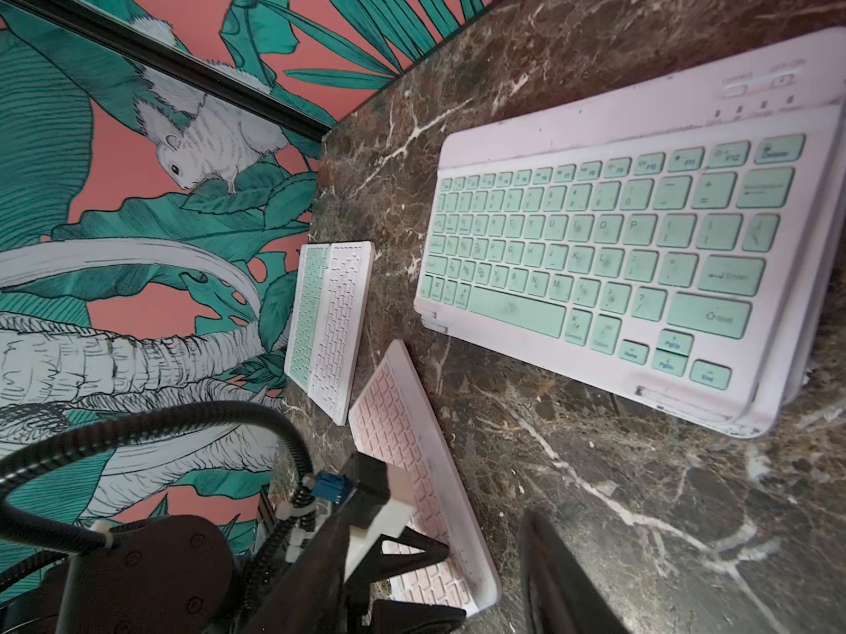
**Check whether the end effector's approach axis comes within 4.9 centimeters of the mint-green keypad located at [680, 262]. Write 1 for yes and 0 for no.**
0

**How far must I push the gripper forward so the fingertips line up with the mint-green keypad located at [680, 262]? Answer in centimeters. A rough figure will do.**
10

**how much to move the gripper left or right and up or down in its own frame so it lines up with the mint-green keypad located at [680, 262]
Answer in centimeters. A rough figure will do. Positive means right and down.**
[11, -4]

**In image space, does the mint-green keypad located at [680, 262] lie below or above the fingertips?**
above

